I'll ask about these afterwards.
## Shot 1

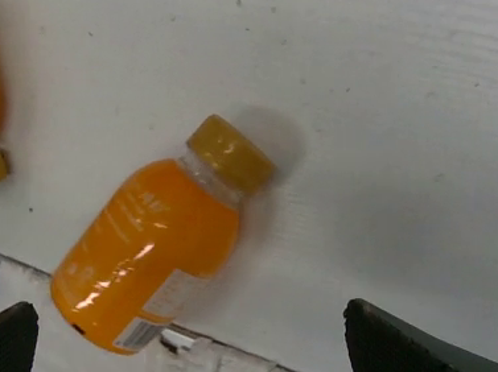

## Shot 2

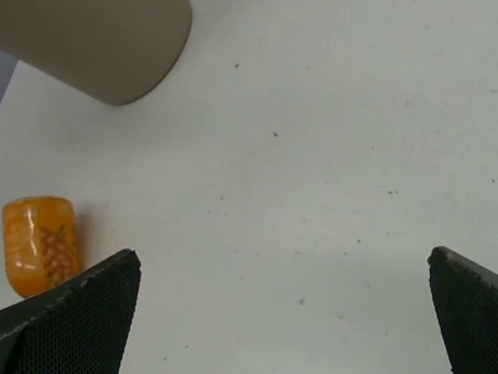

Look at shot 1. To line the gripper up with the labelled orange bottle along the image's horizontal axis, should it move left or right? Left
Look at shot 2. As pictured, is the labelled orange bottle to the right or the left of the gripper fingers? Left
